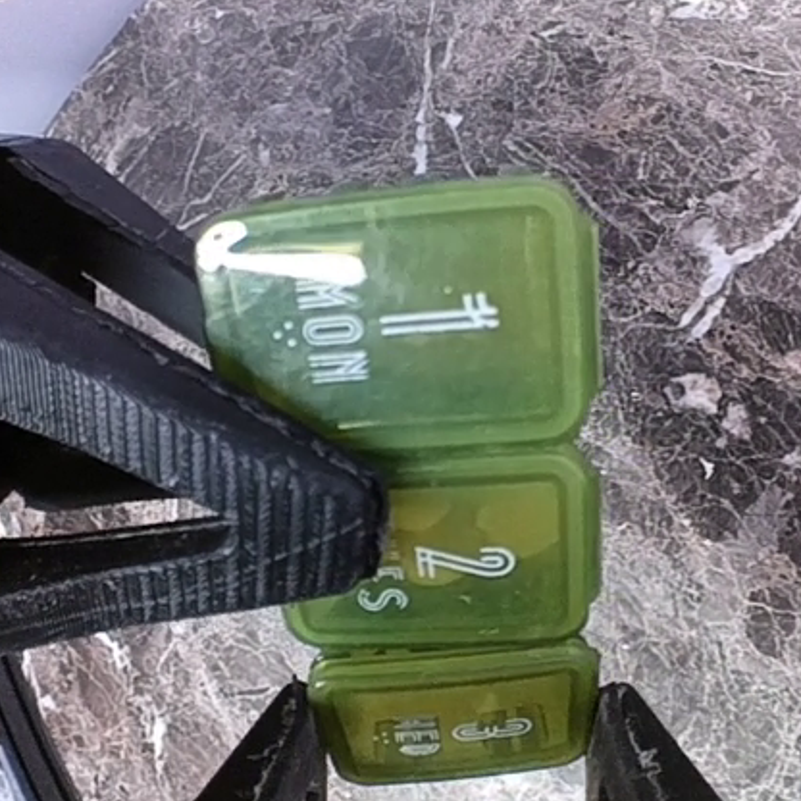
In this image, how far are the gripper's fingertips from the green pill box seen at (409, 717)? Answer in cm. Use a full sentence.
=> Measured at the fingertips, my distance to the green pill box seen at (409, 717) is 1.2 cm.
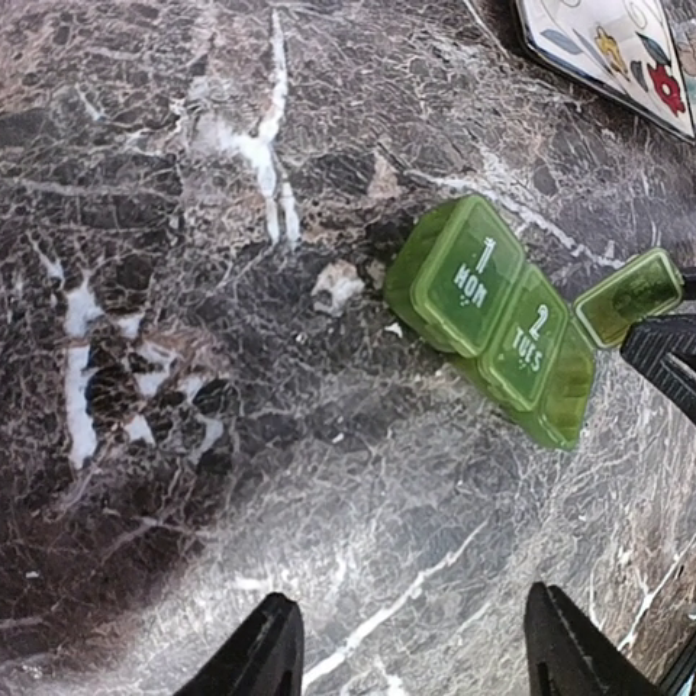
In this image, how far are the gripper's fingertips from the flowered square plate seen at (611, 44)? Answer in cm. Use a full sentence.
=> Measured at the fingertips, my distance to the flowered square plate seen at (611, 44) is 29.0 cm.
